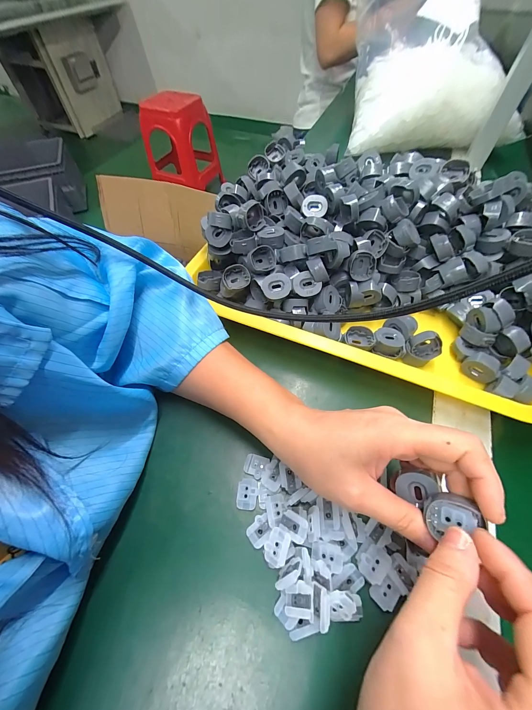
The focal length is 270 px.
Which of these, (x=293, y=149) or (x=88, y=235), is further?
(x=293, y=149)

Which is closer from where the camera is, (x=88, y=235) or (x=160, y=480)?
(x=88, y=235)

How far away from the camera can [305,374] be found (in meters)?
0.296

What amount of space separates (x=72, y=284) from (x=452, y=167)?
38.0cm

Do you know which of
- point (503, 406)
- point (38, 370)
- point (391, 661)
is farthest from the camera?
point (503, 406)

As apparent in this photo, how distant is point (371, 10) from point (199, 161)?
1966mm

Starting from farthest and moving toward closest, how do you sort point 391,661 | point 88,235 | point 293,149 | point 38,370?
1. point 293,149
2. point 88,235
3. point 38,370
4. point 391,661

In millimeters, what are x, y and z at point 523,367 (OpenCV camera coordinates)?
(232, 11, 244)

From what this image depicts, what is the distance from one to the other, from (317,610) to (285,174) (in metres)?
0.386

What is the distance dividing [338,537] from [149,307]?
22.9 centimetres

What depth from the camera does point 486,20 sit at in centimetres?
111.5

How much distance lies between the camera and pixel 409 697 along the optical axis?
10.2cm

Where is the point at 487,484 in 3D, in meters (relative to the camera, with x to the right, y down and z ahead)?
(0.112, 0.065, 0.136)

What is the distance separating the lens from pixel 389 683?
108 mm

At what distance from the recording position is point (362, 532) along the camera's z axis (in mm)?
196

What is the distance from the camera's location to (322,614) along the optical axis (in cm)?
16.2

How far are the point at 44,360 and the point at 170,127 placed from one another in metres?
2.124

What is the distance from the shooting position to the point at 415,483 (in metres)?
0.167

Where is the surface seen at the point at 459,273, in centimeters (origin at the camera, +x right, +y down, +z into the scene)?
(20.2, -8.5, 28.2)

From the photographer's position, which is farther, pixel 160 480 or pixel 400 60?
pixel 400 60

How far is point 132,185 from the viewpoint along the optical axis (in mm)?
971

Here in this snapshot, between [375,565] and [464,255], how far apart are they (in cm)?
29.0

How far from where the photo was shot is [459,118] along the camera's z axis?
47.1 centimetres
